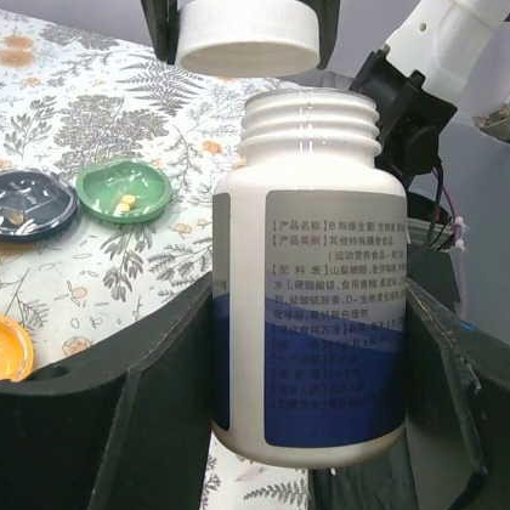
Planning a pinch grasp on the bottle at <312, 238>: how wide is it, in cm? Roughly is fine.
Approximately 5 centimetres.
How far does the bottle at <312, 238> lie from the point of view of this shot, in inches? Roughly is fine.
Approximately 4 inches.
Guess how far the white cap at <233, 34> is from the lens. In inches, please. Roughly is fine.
Approximately 4 inches.
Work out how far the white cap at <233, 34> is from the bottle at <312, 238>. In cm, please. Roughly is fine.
Approximately 5 centimetres.
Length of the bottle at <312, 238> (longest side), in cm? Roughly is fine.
Approximately 8 centimetres.
